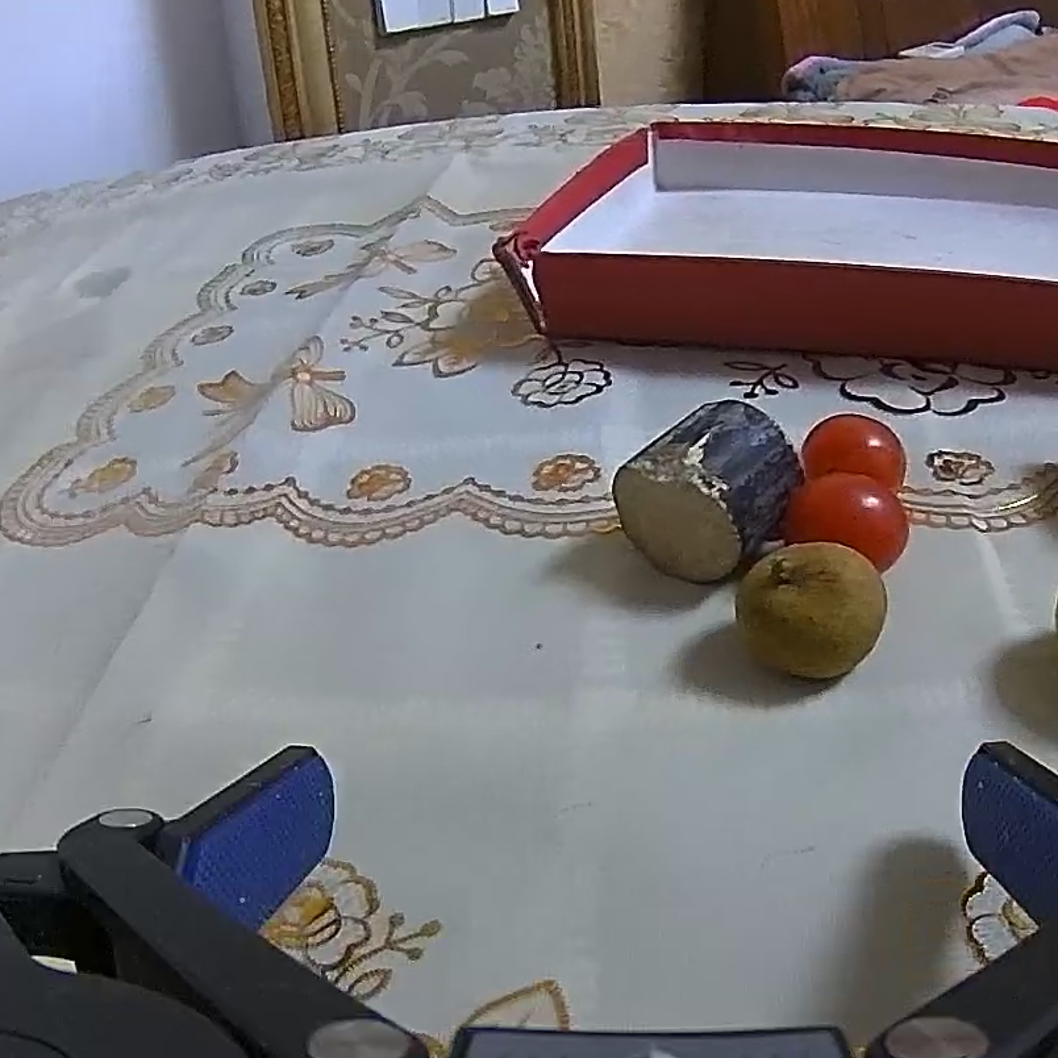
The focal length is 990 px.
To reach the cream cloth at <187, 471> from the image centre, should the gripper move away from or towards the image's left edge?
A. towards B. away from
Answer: A
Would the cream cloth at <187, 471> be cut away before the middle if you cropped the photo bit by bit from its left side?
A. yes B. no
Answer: A
